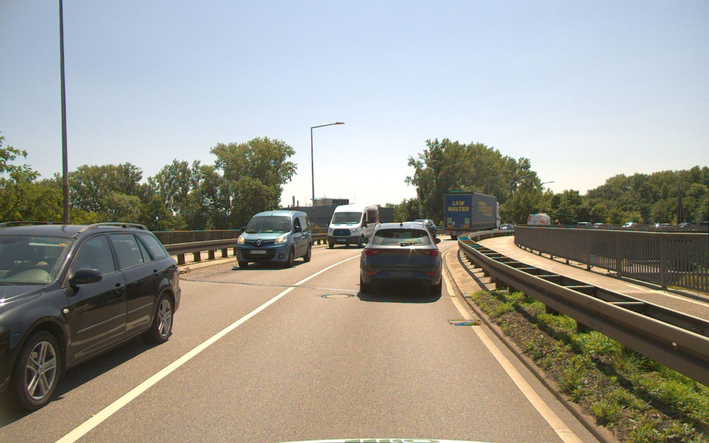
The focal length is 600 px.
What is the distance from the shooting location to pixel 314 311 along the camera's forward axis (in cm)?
1034

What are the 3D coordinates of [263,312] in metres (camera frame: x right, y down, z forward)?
(-1.65, 1.53, 10.15)

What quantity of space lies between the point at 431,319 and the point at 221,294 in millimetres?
4980

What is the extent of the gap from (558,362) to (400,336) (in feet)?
8.49

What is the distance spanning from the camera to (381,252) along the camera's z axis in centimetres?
1153

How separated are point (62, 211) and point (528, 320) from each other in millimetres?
15447

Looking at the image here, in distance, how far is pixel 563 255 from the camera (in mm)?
18550

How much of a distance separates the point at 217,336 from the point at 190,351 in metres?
0.90

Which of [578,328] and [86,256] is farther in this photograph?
[578,328]

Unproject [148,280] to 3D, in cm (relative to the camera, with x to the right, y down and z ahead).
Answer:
(-244, 69, 688)

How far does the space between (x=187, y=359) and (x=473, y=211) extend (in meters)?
47.1

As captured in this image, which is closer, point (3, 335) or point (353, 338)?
point (3, 335)

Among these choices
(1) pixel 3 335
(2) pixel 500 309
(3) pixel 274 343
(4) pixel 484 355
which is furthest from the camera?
(2) pixel 500 309

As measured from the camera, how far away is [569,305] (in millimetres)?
6656

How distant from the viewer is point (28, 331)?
15.6 ft

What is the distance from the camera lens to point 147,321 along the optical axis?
8.30 metres

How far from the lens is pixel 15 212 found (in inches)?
688

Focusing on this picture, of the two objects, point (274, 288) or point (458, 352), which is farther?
point (274, 288)

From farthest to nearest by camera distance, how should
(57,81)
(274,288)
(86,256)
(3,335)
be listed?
(57,81) > (274,288) > (86,256) > (3,335)

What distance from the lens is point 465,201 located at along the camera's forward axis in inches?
2036

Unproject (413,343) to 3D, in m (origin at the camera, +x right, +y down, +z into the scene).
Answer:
(0.67, 1.53, 7.64)

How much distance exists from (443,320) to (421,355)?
2600mm

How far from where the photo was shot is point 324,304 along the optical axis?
11230mm
